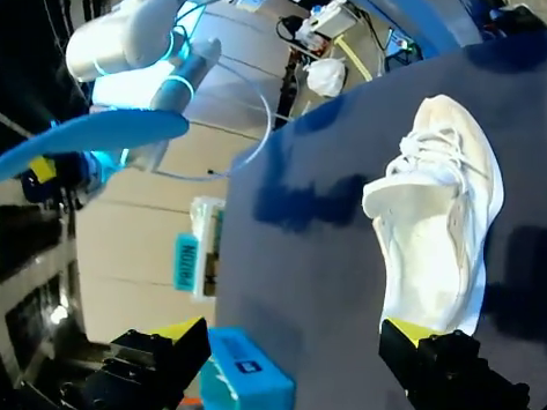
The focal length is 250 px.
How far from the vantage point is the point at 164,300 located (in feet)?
7.42

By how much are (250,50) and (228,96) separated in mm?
619

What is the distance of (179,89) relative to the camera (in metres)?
0.53

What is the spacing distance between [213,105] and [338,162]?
1998 mm

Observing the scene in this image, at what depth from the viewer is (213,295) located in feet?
5.88

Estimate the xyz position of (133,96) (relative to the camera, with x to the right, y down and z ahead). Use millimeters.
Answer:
(-1096, -861, 1542)

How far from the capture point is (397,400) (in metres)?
0.23

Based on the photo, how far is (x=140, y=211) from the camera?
6.656 feet

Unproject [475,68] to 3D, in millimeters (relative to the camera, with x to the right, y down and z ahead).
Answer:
(269, -202, 210)

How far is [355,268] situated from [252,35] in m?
2.71

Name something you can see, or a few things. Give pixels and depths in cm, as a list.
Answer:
- shoe [437,224]: 22.0 cm

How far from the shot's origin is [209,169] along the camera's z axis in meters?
2.18

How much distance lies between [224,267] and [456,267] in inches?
35.61

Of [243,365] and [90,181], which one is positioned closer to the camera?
[90,181]

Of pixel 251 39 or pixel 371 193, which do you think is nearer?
pixel 371 193

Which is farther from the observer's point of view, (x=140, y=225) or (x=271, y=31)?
(x=271, y=31)

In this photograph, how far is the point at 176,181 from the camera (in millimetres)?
2130

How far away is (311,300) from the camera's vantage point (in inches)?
17.61
